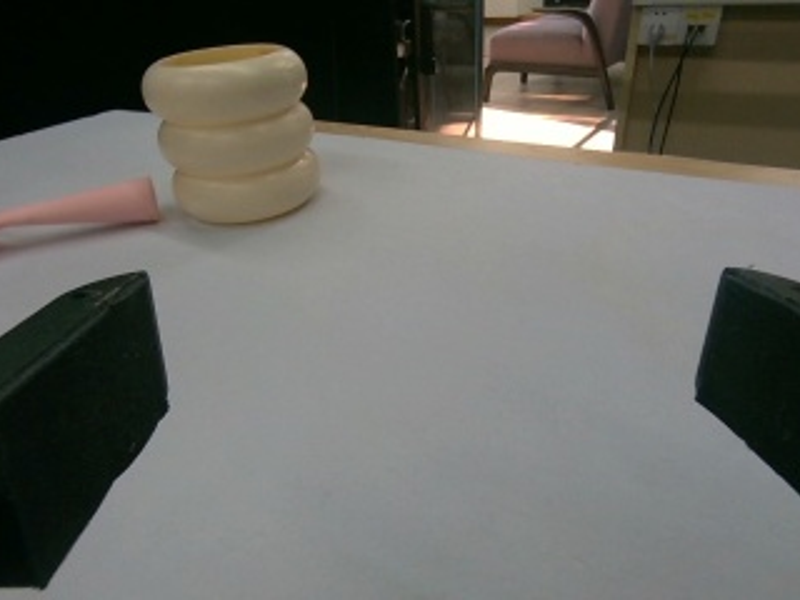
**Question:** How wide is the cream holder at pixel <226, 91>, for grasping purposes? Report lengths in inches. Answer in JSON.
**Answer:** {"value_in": 3.9}

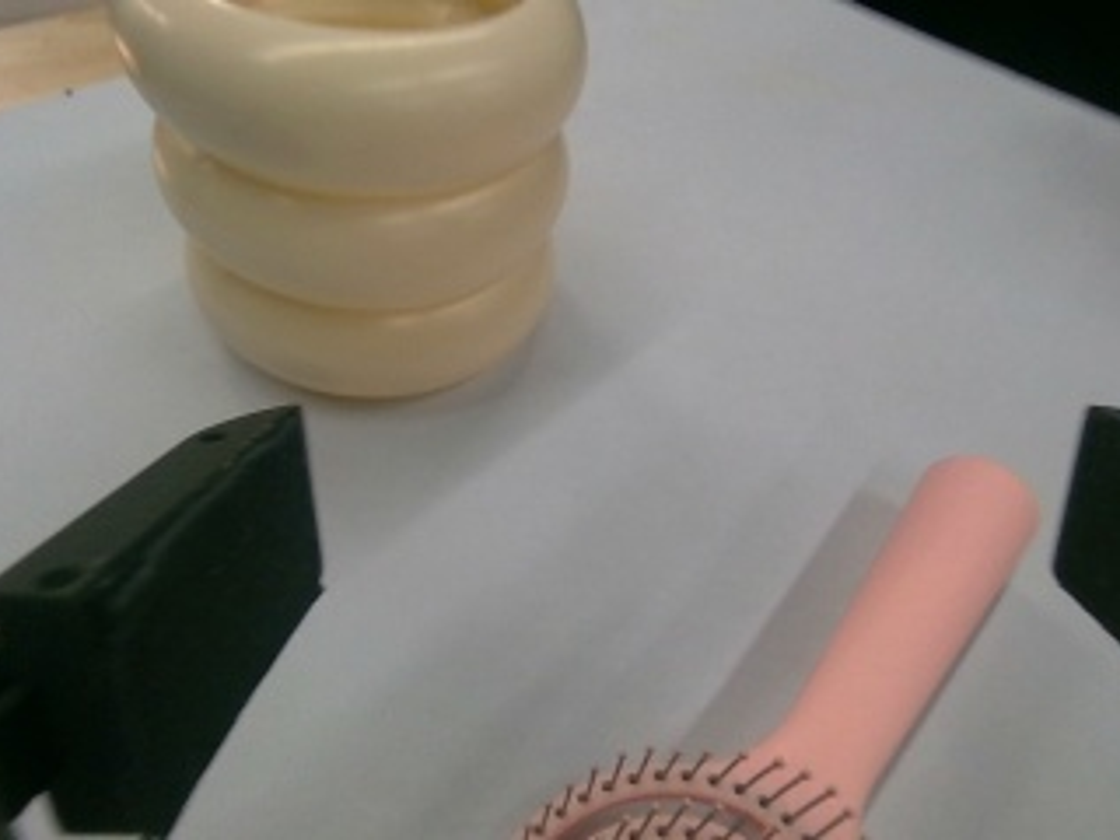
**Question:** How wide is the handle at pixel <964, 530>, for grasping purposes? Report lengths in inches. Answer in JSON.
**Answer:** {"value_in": 1.0}

